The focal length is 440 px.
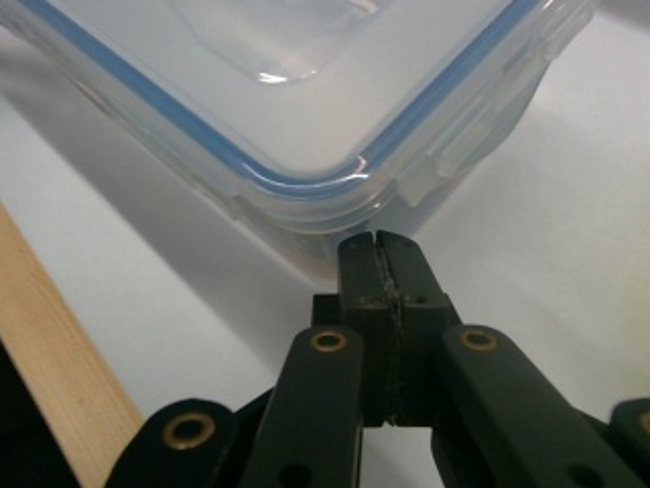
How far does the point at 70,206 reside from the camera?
0.18 m

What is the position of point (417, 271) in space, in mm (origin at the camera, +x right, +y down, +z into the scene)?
(19, 6, 90)

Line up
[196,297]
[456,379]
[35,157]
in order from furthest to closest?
1. [35,157]
2. [196,297]
3. [456,379]

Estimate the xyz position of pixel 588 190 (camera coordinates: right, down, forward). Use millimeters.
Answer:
(92, -19, 151)

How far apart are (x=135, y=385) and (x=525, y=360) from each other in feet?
0.42

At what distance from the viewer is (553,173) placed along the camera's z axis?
0.510 feet

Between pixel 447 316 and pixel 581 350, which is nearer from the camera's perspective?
pixel 447 316

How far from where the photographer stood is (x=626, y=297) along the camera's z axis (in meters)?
0.13

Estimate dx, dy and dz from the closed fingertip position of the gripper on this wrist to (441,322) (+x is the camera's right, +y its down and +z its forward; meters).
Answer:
(0.009, 0.007, -0.035)

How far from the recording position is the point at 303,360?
0.07 meters

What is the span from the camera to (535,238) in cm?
14.6

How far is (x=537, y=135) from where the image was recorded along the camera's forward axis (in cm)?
16.3

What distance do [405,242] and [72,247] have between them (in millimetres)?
134

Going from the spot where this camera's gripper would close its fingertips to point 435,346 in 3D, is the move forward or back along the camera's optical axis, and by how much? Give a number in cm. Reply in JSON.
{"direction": "back", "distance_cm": 4.1}

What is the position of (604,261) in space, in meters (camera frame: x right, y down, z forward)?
(0.091, 0.006, 0.140)

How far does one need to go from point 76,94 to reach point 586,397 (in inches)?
9.36

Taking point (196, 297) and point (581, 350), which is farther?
point (196, 297)

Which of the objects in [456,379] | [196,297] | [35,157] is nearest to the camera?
[456,379]

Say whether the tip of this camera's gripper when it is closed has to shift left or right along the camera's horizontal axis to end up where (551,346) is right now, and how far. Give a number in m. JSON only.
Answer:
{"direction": "right", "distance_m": 0.057}

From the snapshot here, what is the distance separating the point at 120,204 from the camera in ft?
0.59

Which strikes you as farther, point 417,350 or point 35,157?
point 35,157

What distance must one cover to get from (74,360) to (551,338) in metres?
0.16

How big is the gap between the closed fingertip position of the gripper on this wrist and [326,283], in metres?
0.04

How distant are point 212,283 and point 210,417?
105 millimetres

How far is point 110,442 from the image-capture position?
5.58 inches

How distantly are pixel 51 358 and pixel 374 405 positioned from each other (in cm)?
13.1

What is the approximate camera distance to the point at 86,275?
16.8 centimetres
